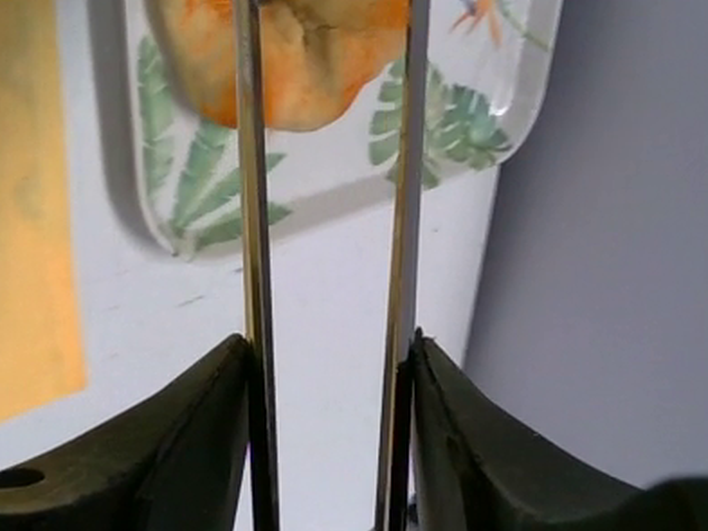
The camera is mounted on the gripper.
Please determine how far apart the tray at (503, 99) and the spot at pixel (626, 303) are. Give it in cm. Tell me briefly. The distance is about 16.2 cm.
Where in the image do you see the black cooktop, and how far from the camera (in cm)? I'd need a view that shows the black cooktop, and this one doesn't.
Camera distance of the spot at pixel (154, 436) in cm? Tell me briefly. About 9.1 cm from the camera.
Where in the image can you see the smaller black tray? I can't tell, because I don't see any smaller black tray.
